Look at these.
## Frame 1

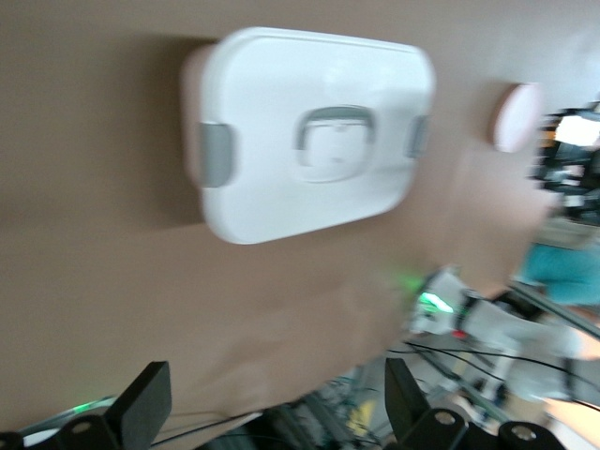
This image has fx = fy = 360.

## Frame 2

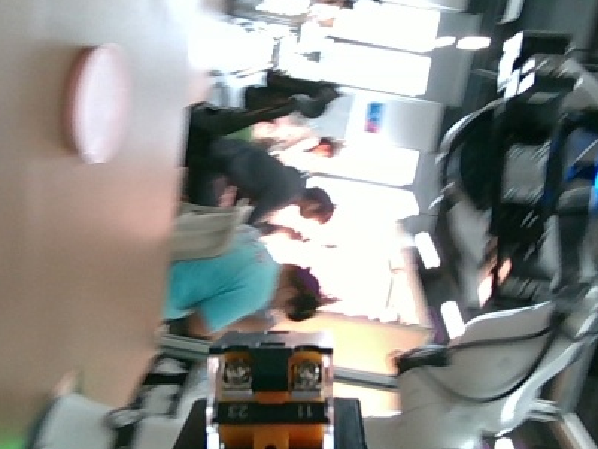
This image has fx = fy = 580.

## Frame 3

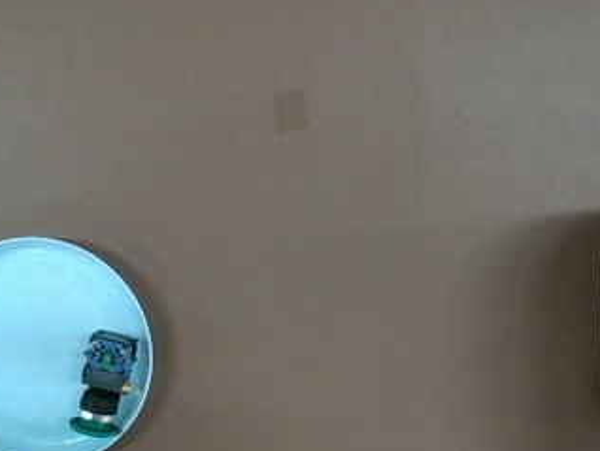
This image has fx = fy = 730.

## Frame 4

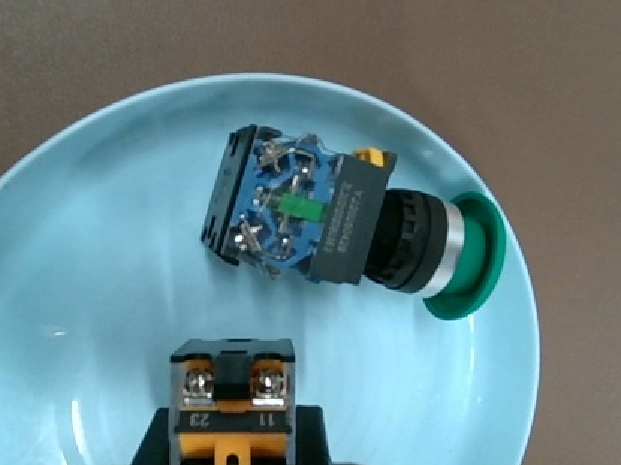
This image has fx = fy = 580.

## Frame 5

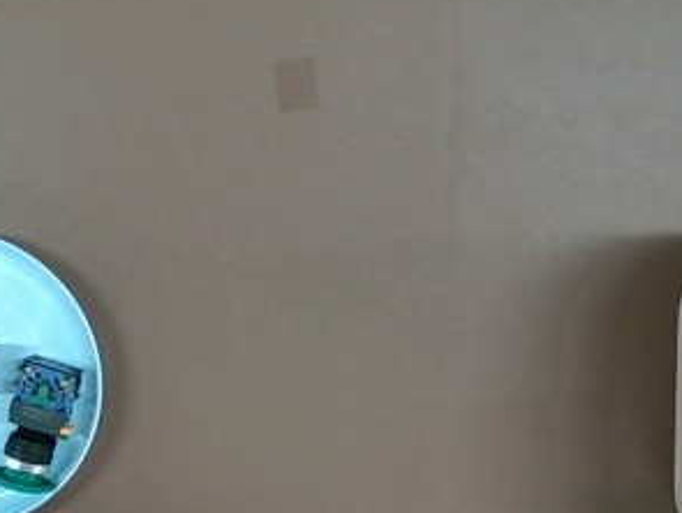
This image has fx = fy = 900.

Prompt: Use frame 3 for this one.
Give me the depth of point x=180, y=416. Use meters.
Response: 0.577 metres

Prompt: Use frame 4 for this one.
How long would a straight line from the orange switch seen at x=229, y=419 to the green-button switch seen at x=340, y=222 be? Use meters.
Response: 0.055 metres

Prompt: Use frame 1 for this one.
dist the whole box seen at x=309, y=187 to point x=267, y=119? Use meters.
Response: 0.107 metres

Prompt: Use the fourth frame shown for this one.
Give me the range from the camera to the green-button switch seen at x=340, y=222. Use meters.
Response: 0.148 metres

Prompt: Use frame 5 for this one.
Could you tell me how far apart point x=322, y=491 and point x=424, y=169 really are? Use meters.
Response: 0.206 metres

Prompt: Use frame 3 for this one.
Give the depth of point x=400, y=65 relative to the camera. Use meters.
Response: 0.566 metres

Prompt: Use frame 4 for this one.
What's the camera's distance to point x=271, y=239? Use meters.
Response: 0.146 metres

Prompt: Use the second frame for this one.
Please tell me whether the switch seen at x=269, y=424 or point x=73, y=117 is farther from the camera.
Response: Point x=73, y=117

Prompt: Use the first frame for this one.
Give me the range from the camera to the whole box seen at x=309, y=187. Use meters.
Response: 0.455 metres

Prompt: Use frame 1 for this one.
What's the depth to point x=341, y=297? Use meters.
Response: 0.880 metres

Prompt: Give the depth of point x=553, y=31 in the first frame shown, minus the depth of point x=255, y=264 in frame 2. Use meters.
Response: -1.344 metres

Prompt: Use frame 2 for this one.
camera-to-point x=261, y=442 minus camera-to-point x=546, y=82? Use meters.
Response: -0.197 metres

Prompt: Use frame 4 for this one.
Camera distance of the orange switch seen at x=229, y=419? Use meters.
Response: 0.134 metres

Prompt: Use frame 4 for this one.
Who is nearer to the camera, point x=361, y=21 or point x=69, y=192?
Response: Point x=69, y=192

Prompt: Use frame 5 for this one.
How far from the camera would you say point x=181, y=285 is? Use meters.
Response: 0.542 metres

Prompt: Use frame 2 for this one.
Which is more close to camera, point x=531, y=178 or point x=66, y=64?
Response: Point x=531, y=178

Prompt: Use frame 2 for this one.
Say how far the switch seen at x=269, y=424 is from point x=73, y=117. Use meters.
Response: 0.799 metres

